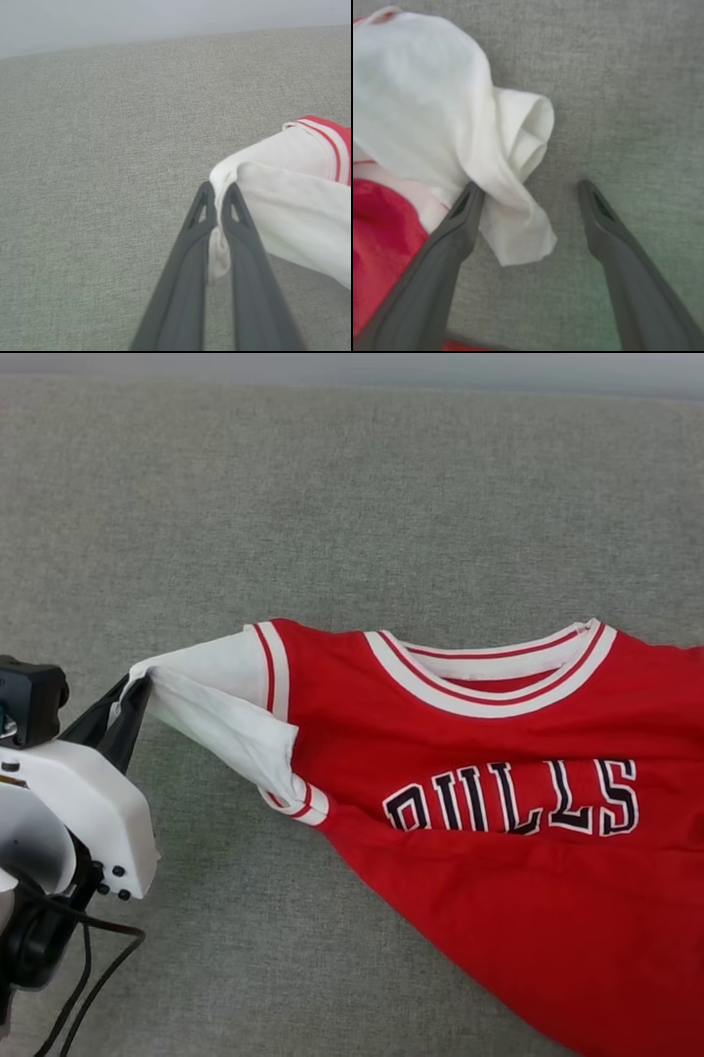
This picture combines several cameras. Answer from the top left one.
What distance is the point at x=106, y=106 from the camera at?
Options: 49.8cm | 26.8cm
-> 26.8cm
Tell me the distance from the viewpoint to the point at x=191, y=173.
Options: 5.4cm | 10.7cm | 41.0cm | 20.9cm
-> 20.9cm
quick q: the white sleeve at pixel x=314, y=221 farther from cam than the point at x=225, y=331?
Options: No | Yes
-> No
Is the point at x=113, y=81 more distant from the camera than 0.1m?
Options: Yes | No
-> Yes
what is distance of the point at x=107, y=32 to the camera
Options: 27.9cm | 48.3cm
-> 48.3cm
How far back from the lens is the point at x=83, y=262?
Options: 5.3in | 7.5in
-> 7.5in
